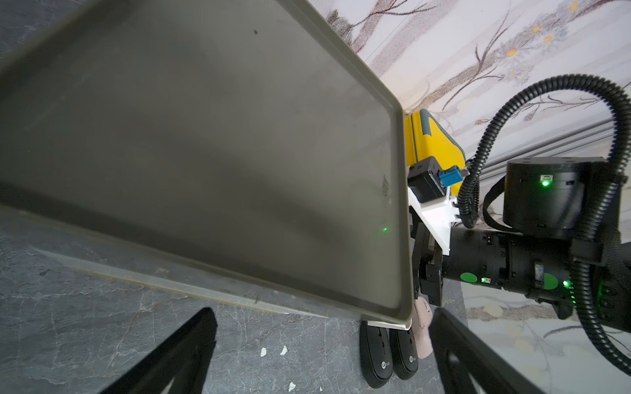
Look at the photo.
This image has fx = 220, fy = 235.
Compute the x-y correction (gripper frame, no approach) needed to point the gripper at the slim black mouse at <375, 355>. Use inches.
3.6 right, then 11.6 down
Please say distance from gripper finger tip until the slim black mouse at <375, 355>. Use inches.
13.4
